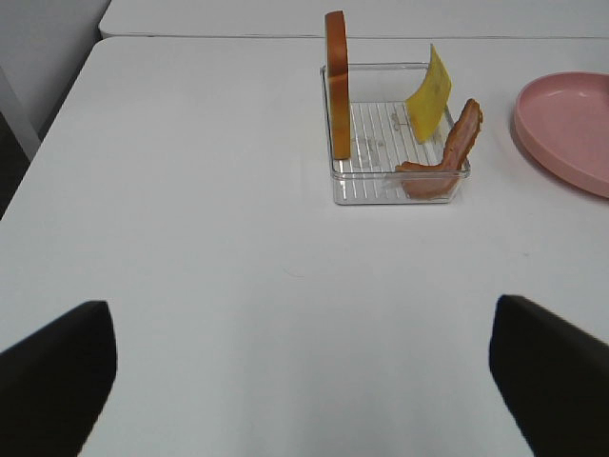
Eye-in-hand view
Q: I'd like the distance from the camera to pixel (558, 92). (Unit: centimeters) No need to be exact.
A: about 59 cm
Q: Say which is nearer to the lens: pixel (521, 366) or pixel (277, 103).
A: pixel (521, 366)
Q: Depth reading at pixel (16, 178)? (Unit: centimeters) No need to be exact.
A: about 59 cm
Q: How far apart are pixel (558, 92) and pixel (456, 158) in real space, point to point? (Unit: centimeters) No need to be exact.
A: about 23 cm
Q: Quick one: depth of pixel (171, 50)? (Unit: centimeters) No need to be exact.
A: about 66 cm
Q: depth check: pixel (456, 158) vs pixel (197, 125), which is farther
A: pixel (197, 125)
